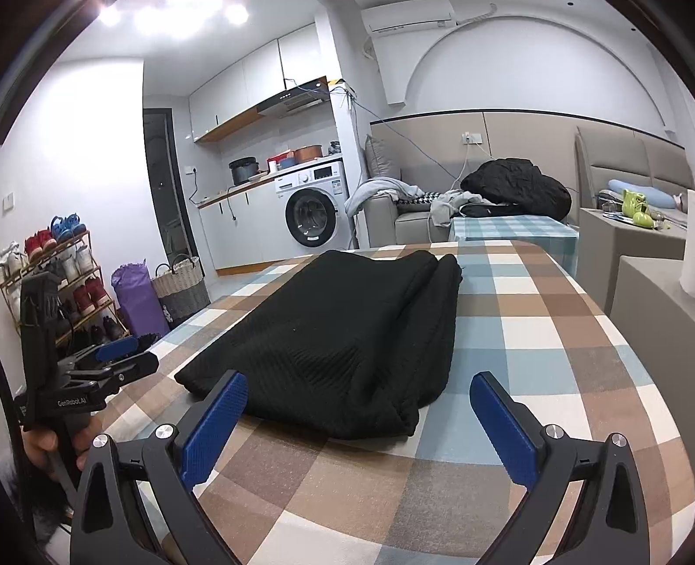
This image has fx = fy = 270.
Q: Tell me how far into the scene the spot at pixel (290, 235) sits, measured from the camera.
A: Estimated at 7.8 ft.
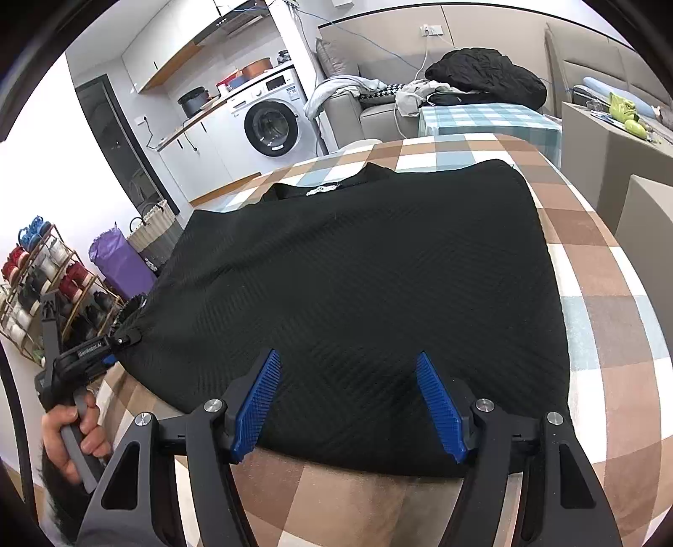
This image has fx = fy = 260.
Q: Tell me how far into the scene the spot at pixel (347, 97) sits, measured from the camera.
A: Estimated at 4.3 ft.
